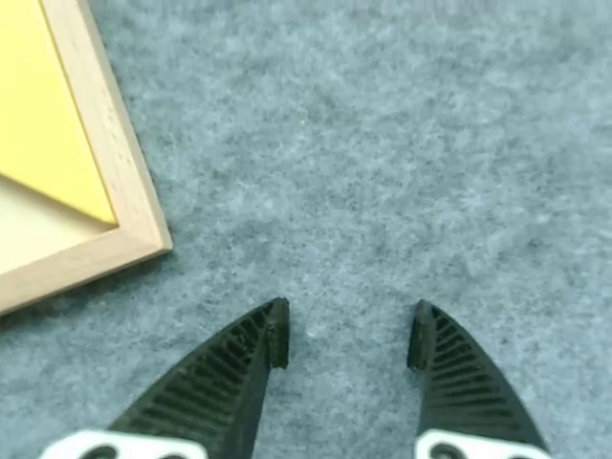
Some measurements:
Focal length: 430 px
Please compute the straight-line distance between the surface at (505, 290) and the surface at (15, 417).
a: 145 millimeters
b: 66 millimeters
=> a
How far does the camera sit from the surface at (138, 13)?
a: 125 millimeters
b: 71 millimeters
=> a
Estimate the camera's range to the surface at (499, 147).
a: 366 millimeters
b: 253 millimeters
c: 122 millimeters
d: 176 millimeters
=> c
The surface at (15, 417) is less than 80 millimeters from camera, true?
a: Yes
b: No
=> b
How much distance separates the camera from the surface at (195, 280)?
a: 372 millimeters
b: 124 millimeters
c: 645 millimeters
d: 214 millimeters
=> b
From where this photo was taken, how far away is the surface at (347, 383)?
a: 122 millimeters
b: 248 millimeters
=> a
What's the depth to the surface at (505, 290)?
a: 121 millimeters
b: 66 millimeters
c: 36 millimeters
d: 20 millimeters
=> a
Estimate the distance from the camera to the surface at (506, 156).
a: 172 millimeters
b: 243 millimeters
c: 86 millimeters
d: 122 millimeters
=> d
